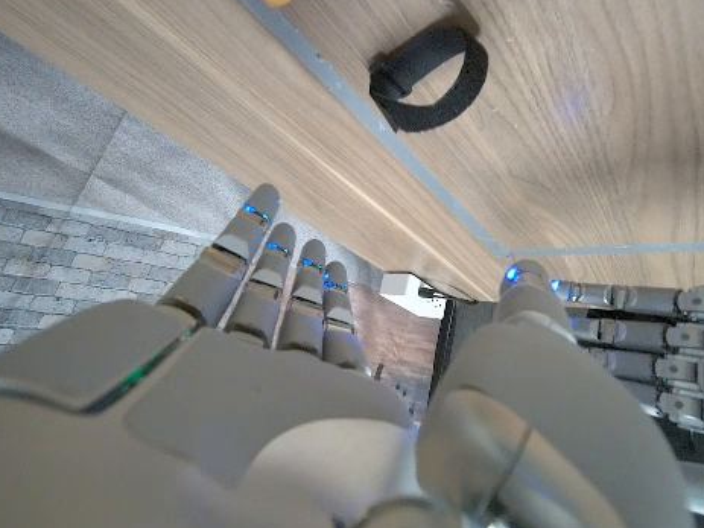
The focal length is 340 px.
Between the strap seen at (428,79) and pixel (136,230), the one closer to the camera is the strap seen at (428,79).
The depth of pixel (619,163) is 253 mm.
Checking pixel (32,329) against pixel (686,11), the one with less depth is pixel (686,11).
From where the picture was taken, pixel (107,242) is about 417 mm away.
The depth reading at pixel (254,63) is 273 mm.
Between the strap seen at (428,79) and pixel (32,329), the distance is 456 mm.
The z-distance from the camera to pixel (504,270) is 502 mm.
